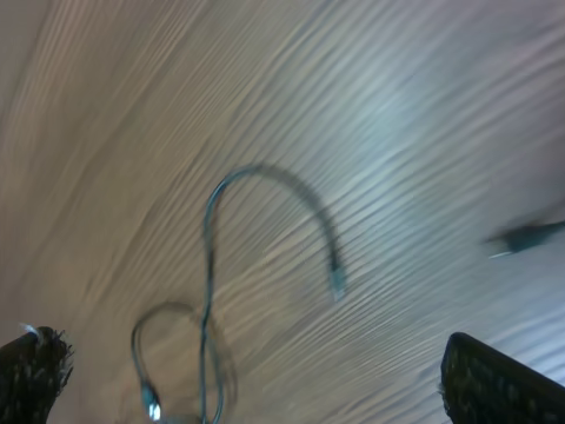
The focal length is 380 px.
Compute the depth of the point at 177,289 in camera coordinates. Answer in mm.
=> around 430 mm
Roughly how far is the point at 177,289 from the point at 350,104 in the actual scene? Answer in mm.
=> around 274 mm
How far back from the lens is the point at 10,106? Answer in mm.
=> around 485 mm
Is the point at 350,104 farther from the camera than the point at 279,307, or is it the other way around?
=> the point at 279,307
What's the depth of the point at 223,310 in this frame? Answer in mm.
=> around 408 mm
Now find how far the point at 10,106 is from the point at 223,310. Answer in mm.
=> around 397 mm
